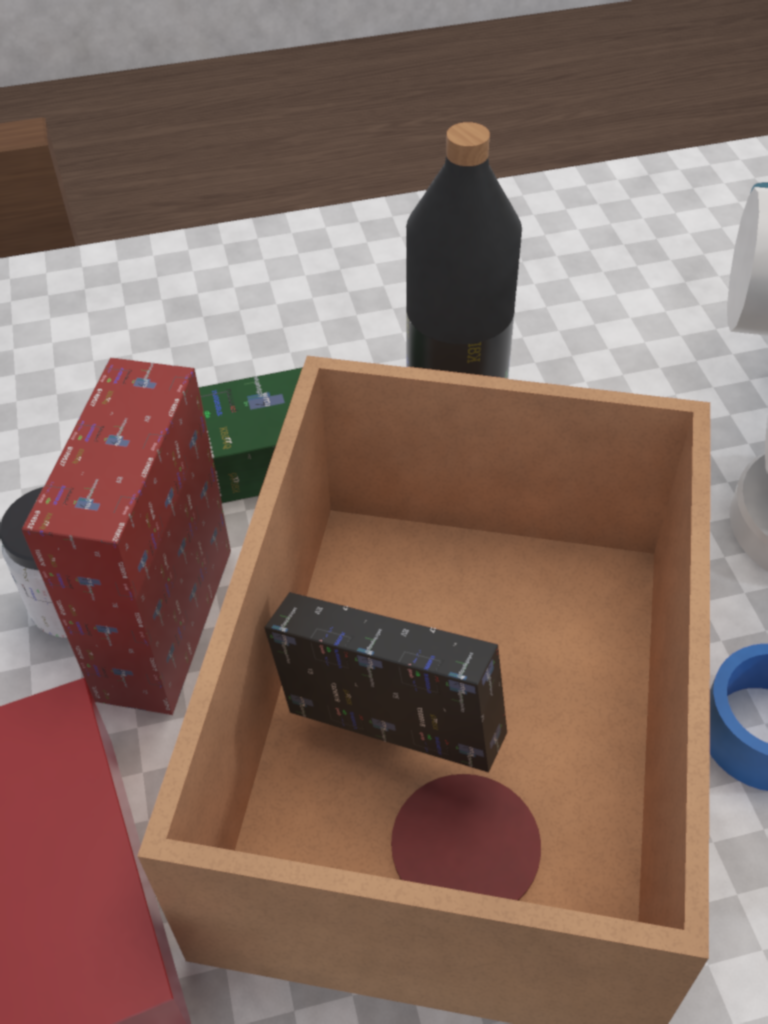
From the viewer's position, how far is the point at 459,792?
79.8cm

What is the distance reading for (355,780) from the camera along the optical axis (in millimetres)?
809

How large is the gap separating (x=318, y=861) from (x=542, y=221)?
0.758m

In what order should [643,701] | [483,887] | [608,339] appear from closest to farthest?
1. [483,887]
2. [643,701]
3. [608,339]

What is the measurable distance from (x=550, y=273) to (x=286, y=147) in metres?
1.507

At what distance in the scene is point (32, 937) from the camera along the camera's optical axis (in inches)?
25.69

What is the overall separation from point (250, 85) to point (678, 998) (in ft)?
8.160

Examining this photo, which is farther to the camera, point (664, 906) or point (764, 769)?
point (764, 769)

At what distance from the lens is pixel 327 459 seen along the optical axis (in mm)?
921

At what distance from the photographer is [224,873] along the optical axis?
598 mm

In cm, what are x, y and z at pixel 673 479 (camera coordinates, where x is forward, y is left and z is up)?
(86.4, -22.3, 2.5)

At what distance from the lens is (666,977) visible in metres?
0.594

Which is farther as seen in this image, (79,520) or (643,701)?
(643,701)

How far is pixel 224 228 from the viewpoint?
123.6 cm

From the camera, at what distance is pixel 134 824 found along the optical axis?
78.6 centimetres

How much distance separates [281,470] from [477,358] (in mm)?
208

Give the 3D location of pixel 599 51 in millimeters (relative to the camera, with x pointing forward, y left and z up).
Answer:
(2763, -530, 1132)
